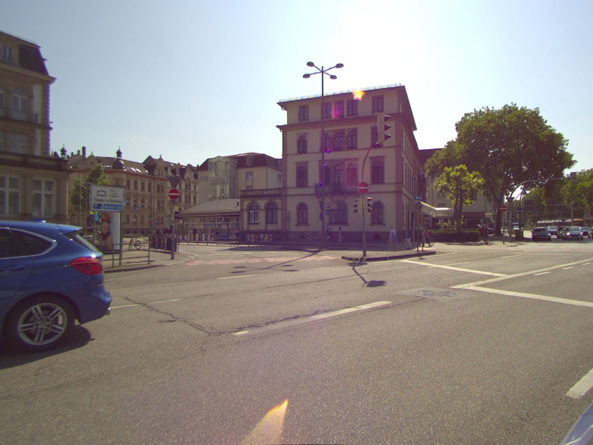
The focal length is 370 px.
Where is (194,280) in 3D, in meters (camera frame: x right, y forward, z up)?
(-3.18, 11.65, -1.73)

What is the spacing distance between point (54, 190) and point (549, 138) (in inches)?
2287

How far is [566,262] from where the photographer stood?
1439 cm

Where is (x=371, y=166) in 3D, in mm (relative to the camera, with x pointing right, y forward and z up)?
(8059, 39104, 5796)

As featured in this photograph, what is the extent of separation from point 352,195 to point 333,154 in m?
4.96

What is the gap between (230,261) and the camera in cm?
1906

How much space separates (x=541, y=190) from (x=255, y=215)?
4458 cm

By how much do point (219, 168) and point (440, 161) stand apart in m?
45.4

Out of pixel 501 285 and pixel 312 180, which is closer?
pixel 501 285

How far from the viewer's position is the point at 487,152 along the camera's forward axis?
49580 mm

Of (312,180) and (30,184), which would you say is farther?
(312,180)

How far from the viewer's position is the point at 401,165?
3785 cm

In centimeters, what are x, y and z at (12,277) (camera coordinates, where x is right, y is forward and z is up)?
(-326, 437, -61)

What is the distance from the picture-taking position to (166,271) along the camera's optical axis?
48.5ft

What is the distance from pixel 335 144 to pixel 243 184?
3953 centimetres

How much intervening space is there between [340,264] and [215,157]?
6532cm

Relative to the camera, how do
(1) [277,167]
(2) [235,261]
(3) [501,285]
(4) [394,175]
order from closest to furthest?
(3) [501,285] < (2) [235,261] < (4) [394,175] < (1) [277,167]

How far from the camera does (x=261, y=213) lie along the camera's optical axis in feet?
147

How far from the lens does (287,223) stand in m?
42.8

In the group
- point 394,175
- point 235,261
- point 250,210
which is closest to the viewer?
point 235,261

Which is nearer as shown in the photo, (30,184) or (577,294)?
(577,294)

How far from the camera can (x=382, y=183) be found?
3863cm

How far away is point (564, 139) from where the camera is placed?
48.5 meters
